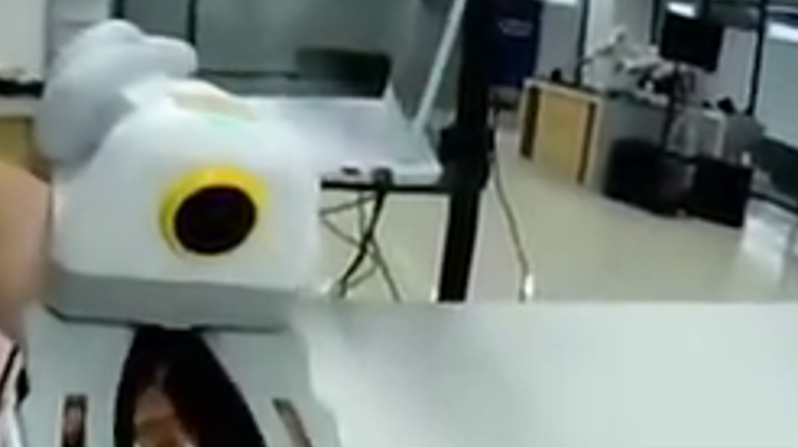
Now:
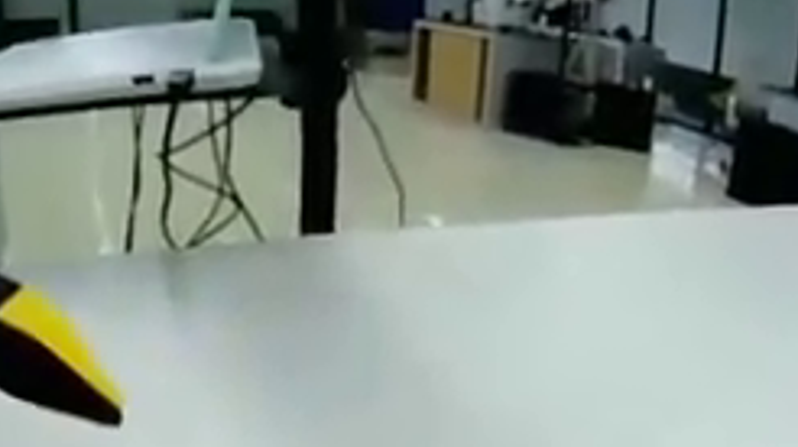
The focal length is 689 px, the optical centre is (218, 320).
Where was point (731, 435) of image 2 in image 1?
out of view
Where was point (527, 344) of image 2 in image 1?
[622, 413]
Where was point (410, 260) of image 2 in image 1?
[535, 334]
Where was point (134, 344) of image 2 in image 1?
[324, 384]
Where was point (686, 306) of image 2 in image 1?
[749, 392]
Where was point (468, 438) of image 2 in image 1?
out of view
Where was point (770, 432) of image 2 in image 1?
out of view
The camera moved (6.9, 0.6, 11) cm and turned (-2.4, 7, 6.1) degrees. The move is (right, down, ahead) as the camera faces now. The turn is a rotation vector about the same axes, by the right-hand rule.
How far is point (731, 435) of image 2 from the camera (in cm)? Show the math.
Match in image 1: out of view, so can't triangulate
Estimated depth ~ 29.4 cm
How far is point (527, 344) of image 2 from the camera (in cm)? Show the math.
Match in image 1: (622, 413)
Lens distortion: too large to triangulate
Estimated depth ~ 39.1 cm
